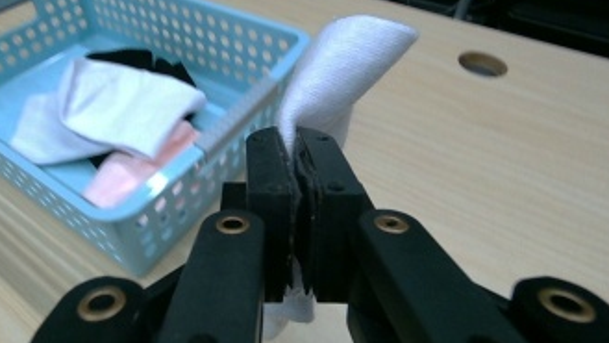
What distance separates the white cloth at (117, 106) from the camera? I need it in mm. The camera sees the white cloth at (117, 106) at a depth of 327 millimetres.
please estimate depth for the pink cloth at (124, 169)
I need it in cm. Looking through the camera, the pink cloth at (124, 169) is about 30.0 centimetres away.
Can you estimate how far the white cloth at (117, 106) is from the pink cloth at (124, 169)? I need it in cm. The 3D distance between the pink cloth at (124, 169) and the white cloth at (117, 106) comes to 5.8 centimetres.
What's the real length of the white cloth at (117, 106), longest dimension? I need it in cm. In the real world, the longest dimension of the white cloth at (117, 106) is about 15.6 centimetres.
